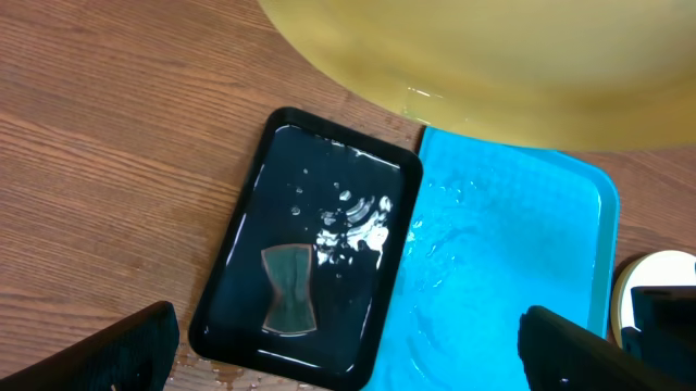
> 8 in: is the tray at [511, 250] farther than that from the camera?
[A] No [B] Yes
[B]
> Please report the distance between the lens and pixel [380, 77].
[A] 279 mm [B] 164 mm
[B]
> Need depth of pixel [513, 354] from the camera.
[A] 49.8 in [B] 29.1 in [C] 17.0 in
[C]
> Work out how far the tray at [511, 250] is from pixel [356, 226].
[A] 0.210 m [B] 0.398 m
[A]
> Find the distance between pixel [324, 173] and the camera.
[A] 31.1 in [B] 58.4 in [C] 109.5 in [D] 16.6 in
[D]
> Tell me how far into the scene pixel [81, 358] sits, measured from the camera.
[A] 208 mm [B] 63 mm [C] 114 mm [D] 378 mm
[B]
